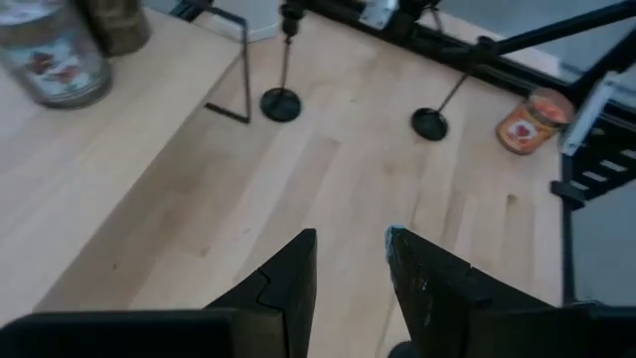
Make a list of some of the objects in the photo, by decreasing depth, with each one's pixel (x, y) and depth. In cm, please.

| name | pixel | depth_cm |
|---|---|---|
| black metal frame | [403, 31] | 64.4 |
| black round base stand | [429, 123] | 55.7 |
| black metal bookend | [280, 103] | 52.4 |
| black round base stand | [279, 104] | 52.3 |
| orange jar | [545, 111] | 50.6 |
| brown jar | [119, 27] | 31.9 |
| brown jar | [46, 46] | 24.5 |

